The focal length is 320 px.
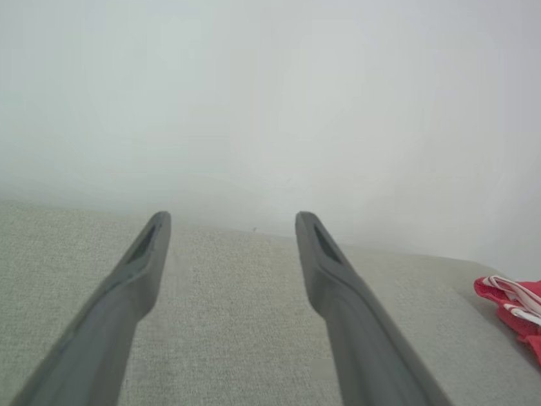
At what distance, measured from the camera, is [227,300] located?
0.814 ft

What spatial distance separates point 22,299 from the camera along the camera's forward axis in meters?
0.175

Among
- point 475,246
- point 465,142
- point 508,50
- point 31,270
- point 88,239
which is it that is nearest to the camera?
point 31,270

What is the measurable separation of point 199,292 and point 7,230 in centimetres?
16.1

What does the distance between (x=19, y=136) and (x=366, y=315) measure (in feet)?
1.442

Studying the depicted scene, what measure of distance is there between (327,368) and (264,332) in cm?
5.0

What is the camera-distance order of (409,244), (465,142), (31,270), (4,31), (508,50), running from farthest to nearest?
(409,244), (465,142), (508,50), (4,31), (31,270)

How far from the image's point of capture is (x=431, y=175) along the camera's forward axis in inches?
23.81

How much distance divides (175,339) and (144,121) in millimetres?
288

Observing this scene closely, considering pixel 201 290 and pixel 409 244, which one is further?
pixel 409 244

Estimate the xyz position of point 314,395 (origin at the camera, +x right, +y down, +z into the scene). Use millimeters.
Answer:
(28, 123, 207)

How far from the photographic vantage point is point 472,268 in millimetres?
566

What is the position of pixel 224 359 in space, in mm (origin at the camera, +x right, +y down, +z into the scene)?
(-30, 101, 202)

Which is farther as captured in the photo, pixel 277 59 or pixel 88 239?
pixel 277 59

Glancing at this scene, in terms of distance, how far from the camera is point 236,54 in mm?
378

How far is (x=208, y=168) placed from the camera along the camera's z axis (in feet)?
1.489

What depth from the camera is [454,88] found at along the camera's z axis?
0.514m

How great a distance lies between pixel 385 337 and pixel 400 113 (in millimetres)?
505

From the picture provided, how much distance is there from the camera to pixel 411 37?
17.34 inches

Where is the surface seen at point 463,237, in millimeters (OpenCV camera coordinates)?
(425, 76, 745)

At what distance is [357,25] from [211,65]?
19.6cm

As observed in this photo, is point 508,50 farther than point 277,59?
Yes

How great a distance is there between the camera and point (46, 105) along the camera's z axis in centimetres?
33.5
